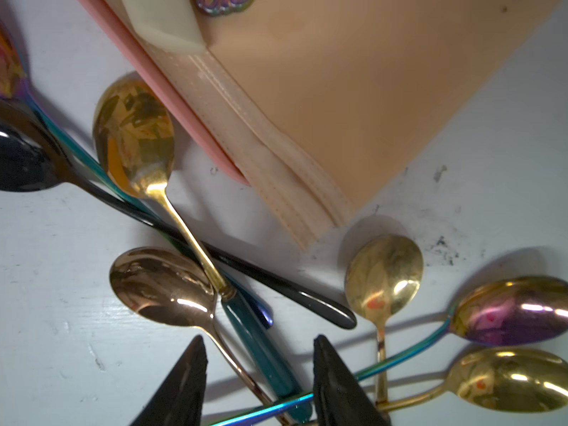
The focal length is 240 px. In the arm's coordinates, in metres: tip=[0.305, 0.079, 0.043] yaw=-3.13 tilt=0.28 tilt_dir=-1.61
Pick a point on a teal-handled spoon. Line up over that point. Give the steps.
Teal-handled spoon: at (244, 321)
Going straight down, the gripper lands at: (255, 313)
Gap right in the picture: about -0.005 m
Gap up in the picture: about -0.003 m
Picture right, in the arm's axes = (cos(yaw), sin(yaw)) = (cos(-3.13), sin(-3.13)) = (-1.000, -0.012)
Picture up, in the arm's axes = (-sin(yaw), cos(yaw)) = (0.012, -1.000)
Move = gap right * picture right + gap up * picture up = -0.005 * (-1.000, -0.012) + (-0.003) * (0.012, -1.000) = (0.005, 0.003) m
New position = tip + move = (0.305, 0.079) + (0.005, 0.003) = (0.310, 0.082) m
Length of the move = sqrt(0.005^2 + 0.003^2) = 0.006 m
Lined up before the move (within 0.02 m)? 0.006 < 0.02, so yes
